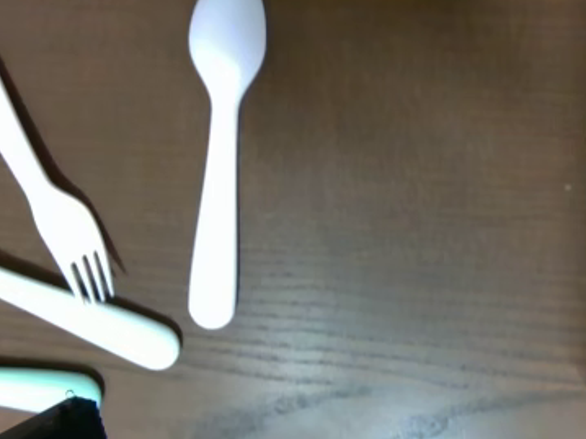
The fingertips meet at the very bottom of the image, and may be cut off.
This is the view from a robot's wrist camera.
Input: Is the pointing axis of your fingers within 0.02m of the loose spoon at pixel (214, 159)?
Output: nope
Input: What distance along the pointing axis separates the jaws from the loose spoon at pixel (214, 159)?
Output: The gripper's remaining advance to be level with the loose spoon at pixel (214, 159) is 0.162m.
